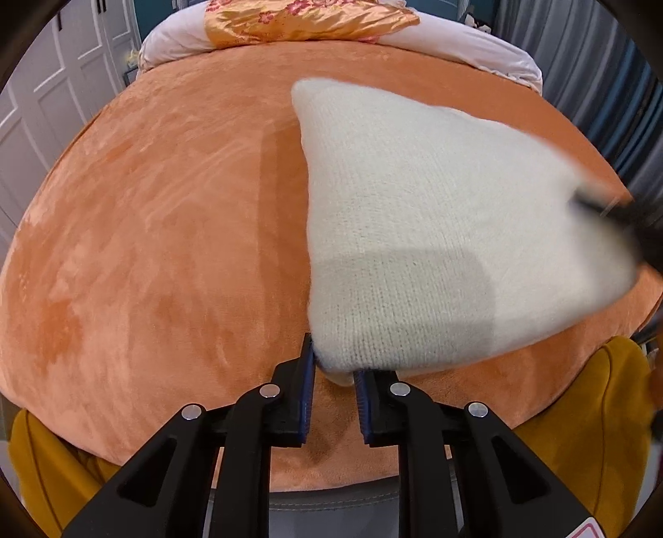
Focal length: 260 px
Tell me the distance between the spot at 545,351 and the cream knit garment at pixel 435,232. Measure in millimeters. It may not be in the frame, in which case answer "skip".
154 millimetres
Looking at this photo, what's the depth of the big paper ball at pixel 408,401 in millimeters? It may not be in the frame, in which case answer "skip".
skip
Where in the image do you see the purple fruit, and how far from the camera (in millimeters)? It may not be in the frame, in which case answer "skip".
skip
